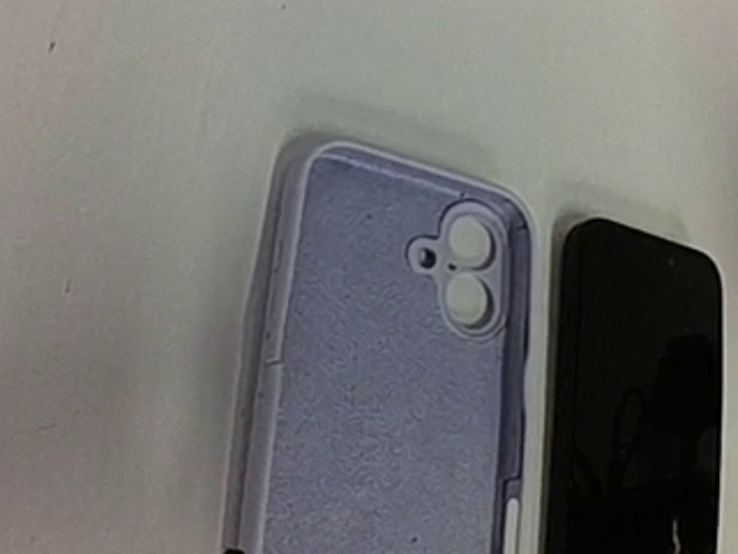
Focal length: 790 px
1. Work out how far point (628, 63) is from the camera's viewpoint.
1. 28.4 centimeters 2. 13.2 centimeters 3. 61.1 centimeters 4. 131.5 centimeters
1.
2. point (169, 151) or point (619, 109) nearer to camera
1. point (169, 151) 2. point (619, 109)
1.
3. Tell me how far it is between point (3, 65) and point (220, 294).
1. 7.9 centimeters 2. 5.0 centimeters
1.
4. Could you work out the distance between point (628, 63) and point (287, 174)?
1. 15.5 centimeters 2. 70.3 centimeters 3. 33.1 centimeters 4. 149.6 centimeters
1.
